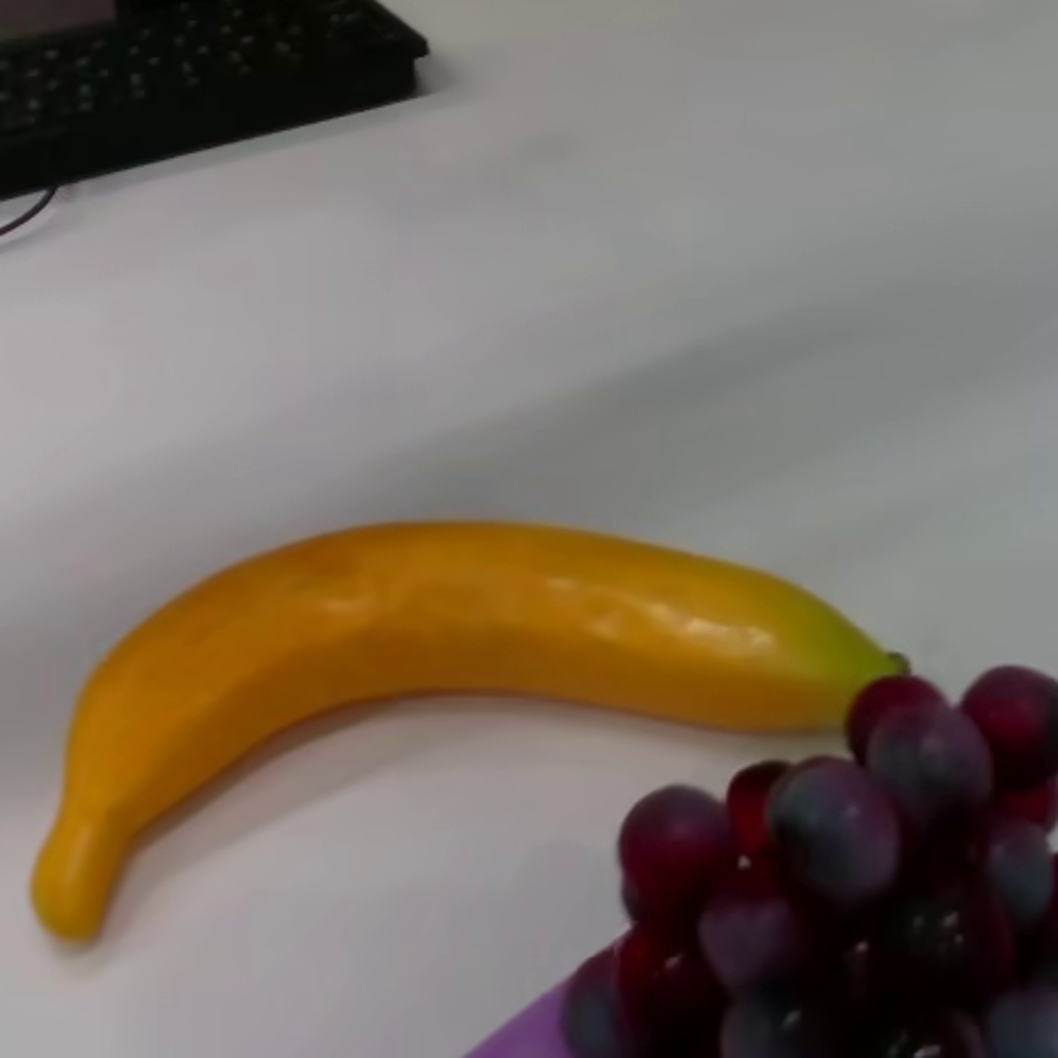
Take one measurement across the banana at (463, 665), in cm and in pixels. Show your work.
Real size ≈ 15.8 cm
Edge pixels: (63, 778), (775, 577)
Apparent size = √((775 − 63)² + (778 − 577)²) = 740 px
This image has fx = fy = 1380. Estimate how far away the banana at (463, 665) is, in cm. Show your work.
Distance = focal length × real size / apparent size = 1380 × 15.8 / 740 = 29.5 cm
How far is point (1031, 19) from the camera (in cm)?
59.1
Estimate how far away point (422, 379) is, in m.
0.420
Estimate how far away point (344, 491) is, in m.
0.385
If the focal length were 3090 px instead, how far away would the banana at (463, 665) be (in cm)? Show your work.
Distance = focal length × real size / apparent size = 3090 × 15.8 / 740 = 66.0 cm
